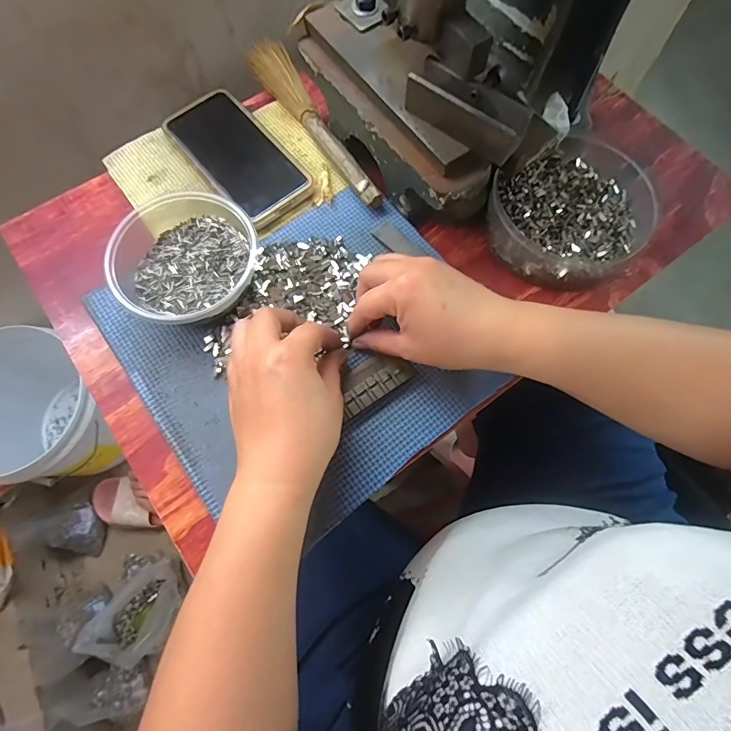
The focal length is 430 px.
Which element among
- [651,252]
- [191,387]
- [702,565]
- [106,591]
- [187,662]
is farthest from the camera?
[106,591]

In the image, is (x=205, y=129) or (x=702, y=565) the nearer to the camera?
(x=702, y=565)

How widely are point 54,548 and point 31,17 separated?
89.6 cm

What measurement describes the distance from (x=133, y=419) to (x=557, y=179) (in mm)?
431

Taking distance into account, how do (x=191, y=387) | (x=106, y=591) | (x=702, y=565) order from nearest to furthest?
(x=702, y=565) < (x=191, y=387) < (x=106, y=591)

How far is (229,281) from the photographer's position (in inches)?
13.62

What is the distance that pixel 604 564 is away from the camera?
0.208m

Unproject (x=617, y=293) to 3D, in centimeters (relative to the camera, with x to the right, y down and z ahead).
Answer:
(22.4, -6.4, 38.3)

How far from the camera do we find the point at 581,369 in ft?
0.933

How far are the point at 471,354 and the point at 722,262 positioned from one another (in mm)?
1287

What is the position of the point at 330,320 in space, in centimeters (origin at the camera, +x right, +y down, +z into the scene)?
(-2.9, -3.7, 35.5)

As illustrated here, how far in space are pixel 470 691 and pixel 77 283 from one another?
1.400 ft

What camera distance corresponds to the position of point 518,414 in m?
0.462

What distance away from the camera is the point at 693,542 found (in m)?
0.203

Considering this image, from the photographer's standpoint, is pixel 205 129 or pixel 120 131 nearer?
pixel 205 129

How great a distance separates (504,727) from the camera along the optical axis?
6.85 inches

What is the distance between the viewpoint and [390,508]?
1020 mm

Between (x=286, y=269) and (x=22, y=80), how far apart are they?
426 millimetres

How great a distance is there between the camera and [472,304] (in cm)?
28.1

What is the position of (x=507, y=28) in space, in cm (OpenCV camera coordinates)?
(11.8, -27.9, 35.7)

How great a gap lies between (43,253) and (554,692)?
0.493 metres

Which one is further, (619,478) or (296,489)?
(619,478)

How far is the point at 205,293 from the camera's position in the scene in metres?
0.343
